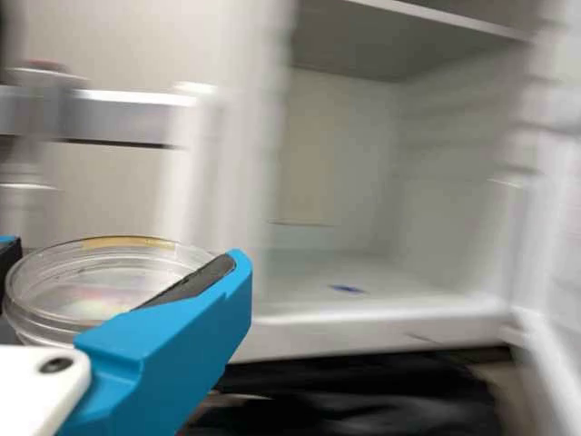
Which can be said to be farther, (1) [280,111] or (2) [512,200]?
(1) [280,111]

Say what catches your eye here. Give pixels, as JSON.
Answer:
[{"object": "petri dish", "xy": [103, 277]}]

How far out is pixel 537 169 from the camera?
40.5 centimetres

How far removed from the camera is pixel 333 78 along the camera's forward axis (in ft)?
1.975

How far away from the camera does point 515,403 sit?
0.395 m

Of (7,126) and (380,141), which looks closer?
(7,126)

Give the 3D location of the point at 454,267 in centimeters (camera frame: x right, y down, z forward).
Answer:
(19.7, 6.0, 49.4)

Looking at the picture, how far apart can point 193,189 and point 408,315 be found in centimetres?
22.9

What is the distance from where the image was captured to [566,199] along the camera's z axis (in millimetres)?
379

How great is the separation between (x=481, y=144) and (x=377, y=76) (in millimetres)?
201

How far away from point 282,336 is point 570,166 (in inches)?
11.84

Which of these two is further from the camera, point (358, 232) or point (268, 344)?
point (358, 232)

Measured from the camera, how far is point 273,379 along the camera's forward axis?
335 millimetres

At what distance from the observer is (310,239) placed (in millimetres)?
619

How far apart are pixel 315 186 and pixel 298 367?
0.316 metres

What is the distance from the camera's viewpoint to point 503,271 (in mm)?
430

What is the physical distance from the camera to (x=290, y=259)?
55.2 cm

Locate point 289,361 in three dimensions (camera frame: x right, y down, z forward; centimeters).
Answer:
(-0.1, 12.4, 35.1)
